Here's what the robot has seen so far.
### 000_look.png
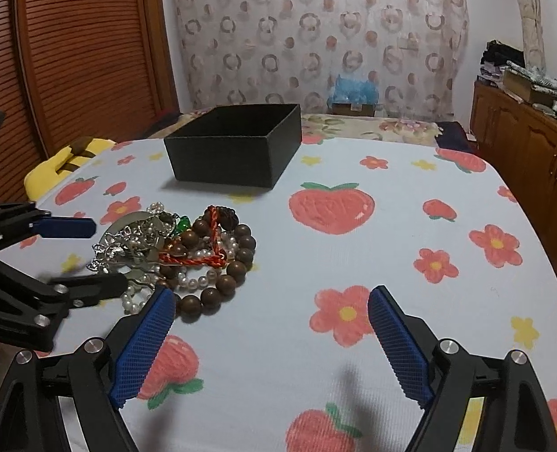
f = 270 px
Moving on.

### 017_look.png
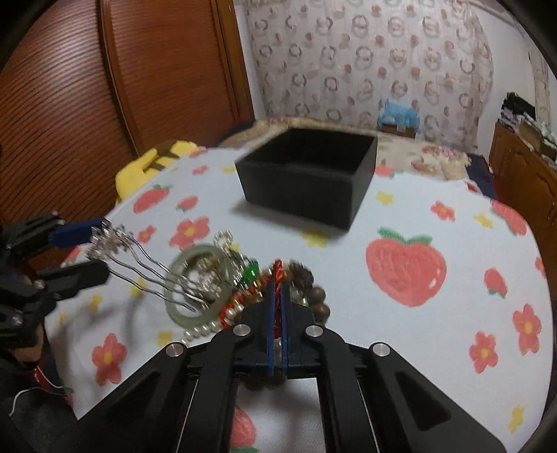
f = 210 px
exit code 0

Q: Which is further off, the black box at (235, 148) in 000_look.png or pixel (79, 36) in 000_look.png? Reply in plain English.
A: pixel (79, 36) in 000_look.png
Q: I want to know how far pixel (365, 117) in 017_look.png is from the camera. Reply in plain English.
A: Approximately 1.680 m.
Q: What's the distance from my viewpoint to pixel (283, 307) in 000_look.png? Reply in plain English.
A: 0.169 m.
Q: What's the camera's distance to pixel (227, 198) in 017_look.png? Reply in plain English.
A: Maybe 0.276 m.
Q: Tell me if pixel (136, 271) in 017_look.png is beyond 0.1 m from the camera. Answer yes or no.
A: Yes
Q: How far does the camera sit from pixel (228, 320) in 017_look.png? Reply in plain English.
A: Roughly 0.140 m from the viewpoint.
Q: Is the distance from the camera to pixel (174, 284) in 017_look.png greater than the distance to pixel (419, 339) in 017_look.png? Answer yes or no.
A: Yes
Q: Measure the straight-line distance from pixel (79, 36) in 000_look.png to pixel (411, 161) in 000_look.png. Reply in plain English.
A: roughly 1.218 m
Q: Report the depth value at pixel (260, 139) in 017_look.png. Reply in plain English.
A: Roughly 1.097 m.
